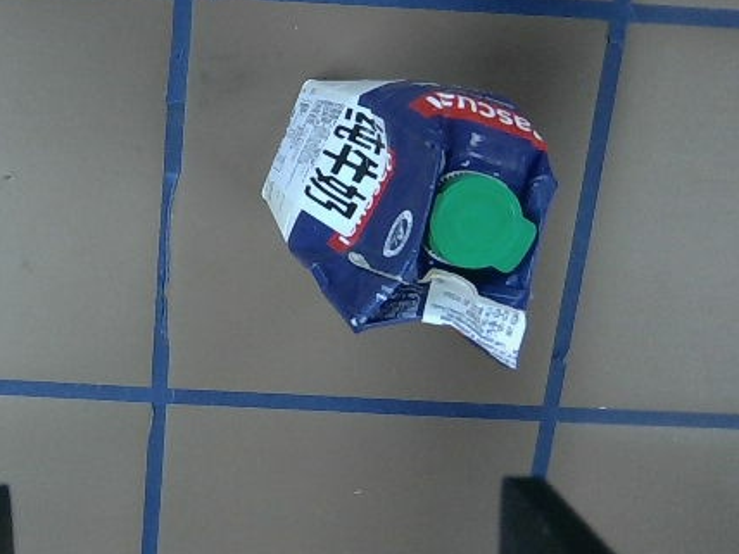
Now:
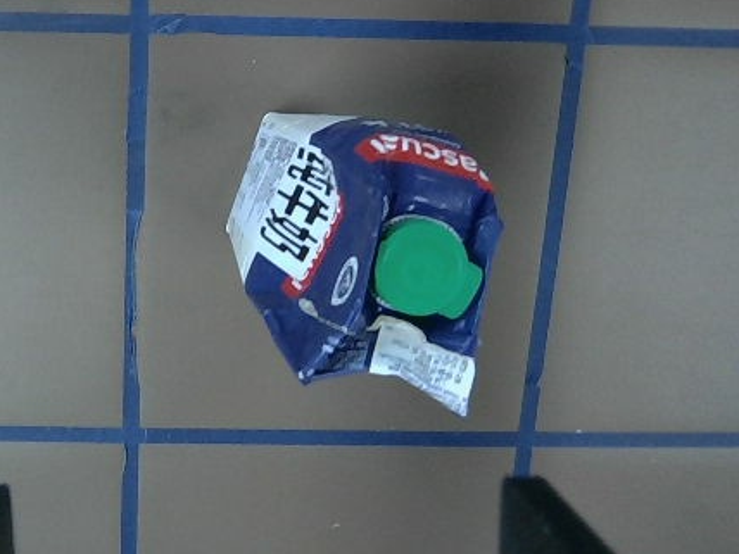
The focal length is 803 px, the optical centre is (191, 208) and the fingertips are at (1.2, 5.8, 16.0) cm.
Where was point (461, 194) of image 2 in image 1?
[516, 152]
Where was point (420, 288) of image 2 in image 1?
[475, 241]
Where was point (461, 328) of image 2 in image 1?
[514, 282]
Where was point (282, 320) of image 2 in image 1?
[331, 272]
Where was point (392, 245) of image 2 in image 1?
[447, 199]
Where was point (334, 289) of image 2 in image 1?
[386, 241]
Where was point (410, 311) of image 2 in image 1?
[463, 264]
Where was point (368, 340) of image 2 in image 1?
[420, 292]
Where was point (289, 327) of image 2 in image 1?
[338, 279]
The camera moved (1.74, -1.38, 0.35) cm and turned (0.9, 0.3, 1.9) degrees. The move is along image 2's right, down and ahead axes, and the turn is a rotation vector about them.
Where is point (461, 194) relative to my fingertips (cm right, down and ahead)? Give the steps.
Same point in image 1: (516, 152)
Lens distortion: small
Corrected for the turn = (516, 152) rotated by (-0.9, -0.3, -1.9) degrees = (509, 154)
Parallax in x = 509 − 461 = 48 px
Pixels from centre = 509 − 191 = 318 px
Depth = (focal length × move right − pixels from centre × move ahead) ÷ parallax = (803 × 1.74 − 318 × 0.35) ÷ 48 = (1397.22 − 111.3) ÷ 48 = 1285.92 ÷ 48 = 26.8 cm
Right of the camera = (x − centre x) × depth ÷ focal length = (461 − 191) × 26.8 ÷ 803 = 9.0 cm
Down from the camera = (y − centre y) × depth ÷ focal length = (194 − 208) × 26.8 ÷ 803 = -0.5 cm
Offset = (right, down, depth) − fingertips = (9.0, -0.5, 26.8) − (1.2, 5.8, 16.0) = (7.8, -6.3, 10.8) cm
Between the fingers? no
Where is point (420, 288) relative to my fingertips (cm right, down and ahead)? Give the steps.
Same point in image 1: (475, 241)
Lens distortion: small
Corrected for the turn = (475, 241) rotated by (-0.9, -0.3, -1.9) degrees = (472, 244)
Parallax in x = 472 − 420 = 52 px
Pixels from centre = 472 − 191 = 281 px
Depth = (focal length × move right − pixels from centre × move ahead) ÷ parallax = (803 × 1.74 − 281 × 0.35) ÷ 52 = (1397.22 − 98.35) ÷ 52 = 1298.87 ÷ 52 = 25.0 cm
Right of the camera = (x − centre x) × depth ÷ focal length = (420 − 191) × 25.0 ÷ 803 = 7.1 cm
Down from the camera = (y − centre y) × depth ÷ focal length = (288 − 208) × 25.0 ÷ 803 = 2.5 cm
Offset = (right, down, depth) − fingertips = (7.1, 2.5, 25.0) − (1.2, 5.8, 16.0) = (5.9, -3.3, 9.0) cm
Between the fingers? no
